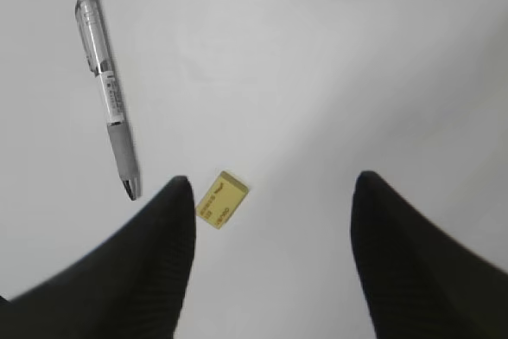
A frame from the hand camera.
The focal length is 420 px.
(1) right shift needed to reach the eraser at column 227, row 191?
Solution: No.
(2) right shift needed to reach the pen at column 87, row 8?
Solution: No.
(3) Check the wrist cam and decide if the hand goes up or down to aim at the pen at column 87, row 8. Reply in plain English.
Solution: To point straight at the pen at column 87, row 8, the robot's hand shifts in its camera picture up.
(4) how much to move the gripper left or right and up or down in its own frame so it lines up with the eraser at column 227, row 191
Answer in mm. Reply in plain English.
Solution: The in-plane displacement from the gripper axis to the eraser at column 227, row 191 amounts to 28 millimetres left and 86 millimetres down.
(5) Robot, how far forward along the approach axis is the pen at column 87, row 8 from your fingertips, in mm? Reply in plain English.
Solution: Looking down the gripper's axis, the fingertips are behind the pen at column 87, row 8 by 175 millimetres.
